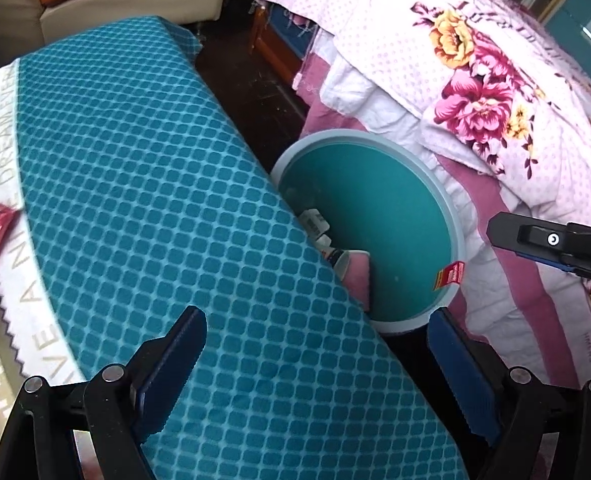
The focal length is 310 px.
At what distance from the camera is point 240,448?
0.148m

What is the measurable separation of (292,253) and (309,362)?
72 mm

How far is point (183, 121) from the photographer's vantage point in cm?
22.8

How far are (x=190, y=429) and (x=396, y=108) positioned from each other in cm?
49.8

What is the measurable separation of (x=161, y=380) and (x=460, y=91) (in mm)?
429

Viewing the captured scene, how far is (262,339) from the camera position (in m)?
0.180

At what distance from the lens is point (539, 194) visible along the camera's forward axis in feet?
0.943

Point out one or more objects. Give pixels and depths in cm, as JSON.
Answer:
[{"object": "pink floral cover", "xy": [465, 68], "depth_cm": 31.3}]

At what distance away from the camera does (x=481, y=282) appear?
44.9 centimetres

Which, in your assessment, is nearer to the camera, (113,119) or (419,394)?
(419,394)

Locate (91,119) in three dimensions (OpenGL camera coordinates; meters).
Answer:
(-0.175, 0.099, -0.207)

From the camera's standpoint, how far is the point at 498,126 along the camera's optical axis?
310 millimetres

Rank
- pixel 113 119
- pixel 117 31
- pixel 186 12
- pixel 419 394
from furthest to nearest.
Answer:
pixel 186 12, pixel 117 31, pixel 113 119, pixel 419 394

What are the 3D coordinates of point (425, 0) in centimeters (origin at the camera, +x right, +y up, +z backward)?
(20.2, 38.4, -35.5)

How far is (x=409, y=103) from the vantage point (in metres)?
0.416

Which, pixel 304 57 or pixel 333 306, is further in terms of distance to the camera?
pixel 304 57

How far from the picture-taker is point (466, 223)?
0.425m

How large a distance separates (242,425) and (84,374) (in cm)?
10.0
